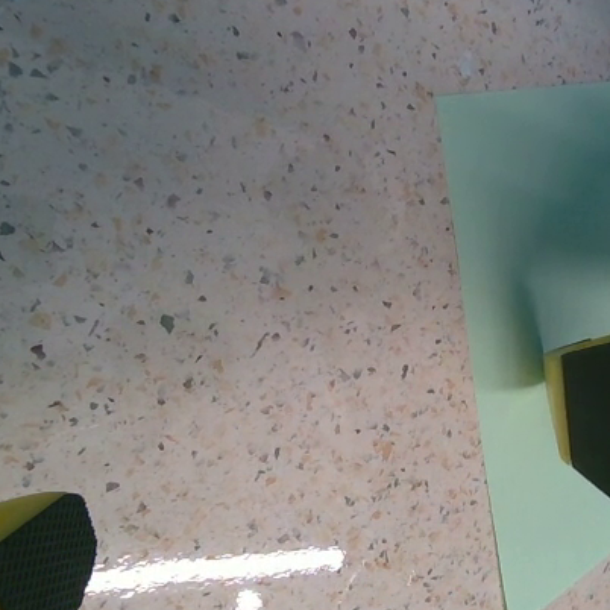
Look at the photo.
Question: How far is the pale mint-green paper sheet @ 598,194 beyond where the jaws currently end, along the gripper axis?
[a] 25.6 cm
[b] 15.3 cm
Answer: b

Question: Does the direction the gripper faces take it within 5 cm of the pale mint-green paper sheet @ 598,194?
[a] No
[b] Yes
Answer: a

